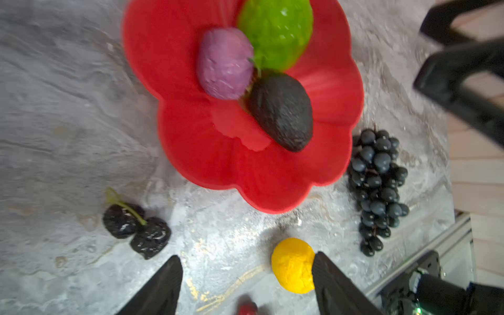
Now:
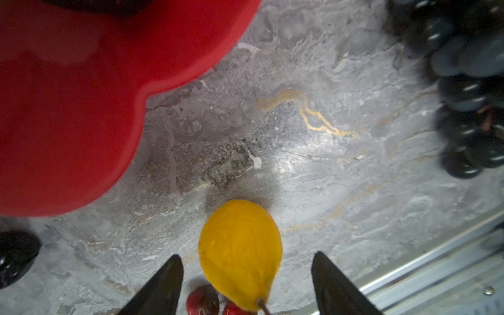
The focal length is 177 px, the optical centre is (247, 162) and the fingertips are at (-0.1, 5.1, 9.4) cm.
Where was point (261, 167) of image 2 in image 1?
[300, 225]
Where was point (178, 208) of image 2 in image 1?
[258, 235]
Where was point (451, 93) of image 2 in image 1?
[366, 217]
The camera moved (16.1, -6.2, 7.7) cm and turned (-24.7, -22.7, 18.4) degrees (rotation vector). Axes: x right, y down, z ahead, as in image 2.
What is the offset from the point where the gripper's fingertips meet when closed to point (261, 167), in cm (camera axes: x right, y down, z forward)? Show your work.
Match in image 1: (300, 225)
Lens distortion: small
With the camera's turn undone = (300, 225) rotated by (24.7, 22.7, -18.4) degrees = (397, 115)
Disparity in x = 397 - 261 = 136 px
Pixels from centre = 397 - 247 = 150 px
Depth = (focal length × move right - pixels from centre × move ahead) / disparity = (177 × 16.1 - 150 × 7.7) / 136 = (2849.7 - 1155) / 136 = 1694.7 / 136 = 12.5 cm
Right of the camera = (x - centre x) × depth / focal length = (261 - 247) × 12.5 / 177 = 1.0 cm
Down from the camera = (y - centre y) × depth / focal length = (167 - 162) × 12.5 / 177 = 0.4 cm
Offset = (right, down, depth) - fingertips = (1.0, 0.4, 12.5) - (-0.1, 5.1, 9.4) = (1.1, -4.7, 3.1) cm
If I closed now, would that point be between the fingertips? no
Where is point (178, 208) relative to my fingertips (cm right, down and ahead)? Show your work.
Match in image 1: (258, 235)
Lens distortion: small
With the camera's turn undone = (258, 235) rotated by (24.7, 22.7, -18.4) degrees = (343, 140)
Disparity in x = 343 - 178 = 165 px
Pixels from centre = 343 - 247 = 96 px
Depth = (focal length × move right - pixels from centre × move ahead) / disparity = (177 × 16.1 - 96 × 7.7) / 165 = (2849.7 - 739.2) / 165 = 2110.5 / 165 = 12.8 cm
Right of the camera ≈ -5.0 cm
Down from the camera ≈ 3.1 cm
Offset = (right, down, depth) - fingertips = (-5.0, 3.1, 12.8) - (-0.1, 5.1, 9.4) = (-4.9, -2.0, 3.4) cm
If I closed now, would that point be between the fingertips? no
